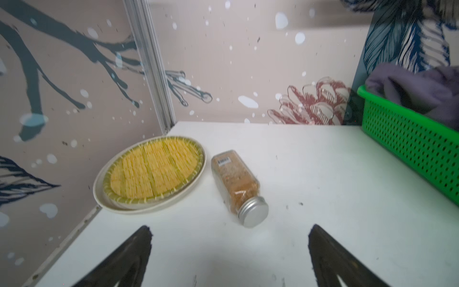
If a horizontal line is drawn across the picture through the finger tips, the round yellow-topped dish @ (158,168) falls above it.
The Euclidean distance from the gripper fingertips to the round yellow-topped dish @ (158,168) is 268 mm.
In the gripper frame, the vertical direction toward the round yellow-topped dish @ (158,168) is down.
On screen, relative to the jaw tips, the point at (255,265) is lower.
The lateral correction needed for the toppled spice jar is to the right.
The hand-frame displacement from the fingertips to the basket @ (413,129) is 320 mm to the right, 22 mm down and 192 mm forward.
